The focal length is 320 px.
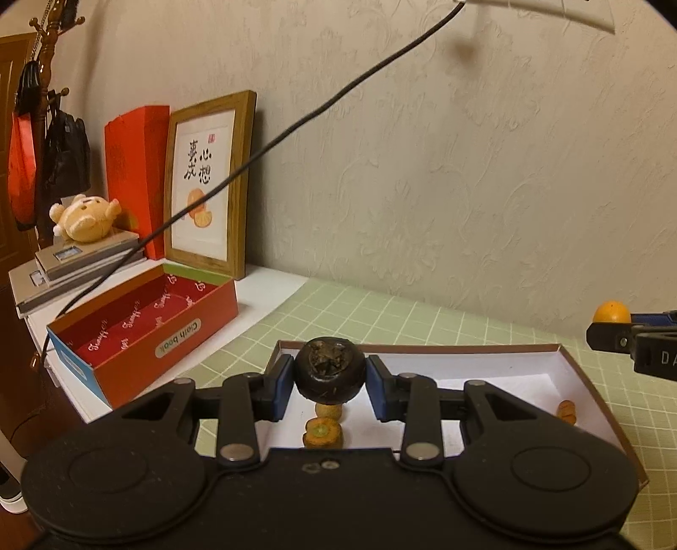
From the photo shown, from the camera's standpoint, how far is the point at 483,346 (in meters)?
0.305

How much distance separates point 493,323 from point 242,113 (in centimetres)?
52.5

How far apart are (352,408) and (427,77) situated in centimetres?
44.1

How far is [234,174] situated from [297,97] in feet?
0.869

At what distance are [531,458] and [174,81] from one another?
855mm

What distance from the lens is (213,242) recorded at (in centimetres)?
57.2

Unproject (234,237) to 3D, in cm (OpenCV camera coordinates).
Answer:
(-17.2, -8.4, 53.8)

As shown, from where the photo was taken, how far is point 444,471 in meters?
0.054

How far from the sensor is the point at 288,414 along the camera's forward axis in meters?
0.282

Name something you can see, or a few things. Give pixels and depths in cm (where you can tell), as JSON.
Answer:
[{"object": "black cable", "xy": [297, 124]}, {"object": "white box", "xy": [576, 372], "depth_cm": 25.5}, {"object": "dark brown round fruit", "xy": [330, 372], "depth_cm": 13.8}, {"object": "plush toy", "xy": [85, 218], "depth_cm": 54.6}, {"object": "open red box", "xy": [140, 339]}, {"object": "red carton", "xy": [136, 169], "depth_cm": 59.2}]

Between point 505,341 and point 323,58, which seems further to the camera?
point 323,58

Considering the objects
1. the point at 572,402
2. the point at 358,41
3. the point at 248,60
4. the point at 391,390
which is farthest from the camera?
the point at 248,60

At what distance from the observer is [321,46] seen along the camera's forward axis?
411mm

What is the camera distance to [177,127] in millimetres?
570

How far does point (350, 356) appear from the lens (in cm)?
14.3

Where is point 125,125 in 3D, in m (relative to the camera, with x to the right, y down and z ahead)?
(-0.487, -0.379, 0.559)

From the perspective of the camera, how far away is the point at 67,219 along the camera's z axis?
0.550 metres

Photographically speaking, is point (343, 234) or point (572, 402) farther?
point (343, 234)
